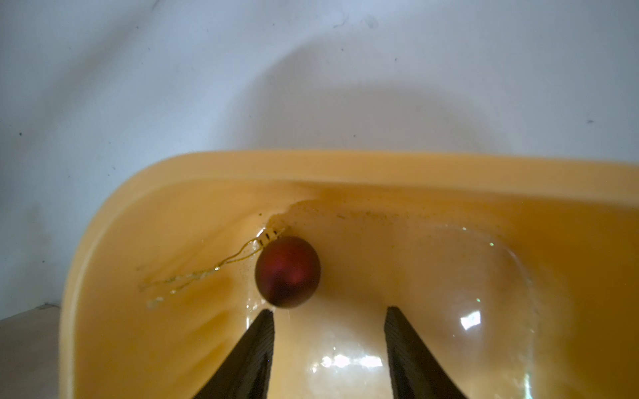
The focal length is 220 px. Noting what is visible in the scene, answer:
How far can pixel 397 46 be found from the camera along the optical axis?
0.328 feet

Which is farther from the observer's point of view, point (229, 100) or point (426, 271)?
point (229, 100)

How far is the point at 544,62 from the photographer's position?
0.087m

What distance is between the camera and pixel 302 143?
4.38 inches

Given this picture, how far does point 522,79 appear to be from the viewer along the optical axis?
3.49 inches

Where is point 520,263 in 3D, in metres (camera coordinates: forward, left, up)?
(0.088, -0.077, -0.025)

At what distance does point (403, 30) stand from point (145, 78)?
15.0 centimetres

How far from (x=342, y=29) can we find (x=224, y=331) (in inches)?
5.86

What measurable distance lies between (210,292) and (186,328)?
0.015m

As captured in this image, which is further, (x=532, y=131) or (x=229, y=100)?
(x=229, y=100)

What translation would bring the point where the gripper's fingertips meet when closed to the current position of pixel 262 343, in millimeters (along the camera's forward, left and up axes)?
(-17, 22, 2)

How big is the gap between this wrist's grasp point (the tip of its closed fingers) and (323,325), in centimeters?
1.8

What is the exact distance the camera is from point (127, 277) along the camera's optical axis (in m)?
0.069

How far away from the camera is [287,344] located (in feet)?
0.379

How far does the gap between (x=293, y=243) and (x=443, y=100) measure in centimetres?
8.8

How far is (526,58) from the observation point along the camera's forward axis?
8.8 cm

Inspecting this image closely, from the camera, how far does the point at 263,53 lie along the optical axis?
0.381ft

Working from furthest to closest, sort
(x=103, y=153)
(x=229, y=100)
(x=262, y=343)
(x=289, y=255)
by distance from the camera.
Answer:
(x=103, y=153) > (x=229, y=100) > (x=289, y=255) > (x=262, y=343)

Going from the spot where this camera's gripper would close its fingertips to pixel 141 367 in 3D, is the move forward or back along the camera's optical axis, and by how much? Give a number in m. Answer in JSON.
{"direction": "back", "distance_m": 0.017}

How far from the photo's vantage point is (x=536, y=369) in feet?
0.285

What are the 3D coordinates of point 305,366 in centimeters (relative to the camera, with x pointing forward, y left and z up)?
(11.4, 1.0, -8.1)

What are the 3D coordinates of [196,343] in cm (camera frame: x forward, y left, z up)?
(9.8, 5.7, -6.1)

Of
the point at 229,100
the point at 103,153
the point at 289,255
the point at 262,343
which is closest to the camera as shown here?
the point at 262,343

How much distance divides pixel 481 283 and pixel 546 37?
9.4 cm

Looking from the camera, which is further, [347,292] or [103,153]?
[103,153]

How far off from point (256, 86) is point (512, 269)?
14.0cm

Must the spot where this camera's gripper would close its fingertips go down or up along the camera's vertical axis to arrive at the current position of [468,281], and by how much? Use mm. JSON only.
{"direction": "up", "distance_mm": 17}
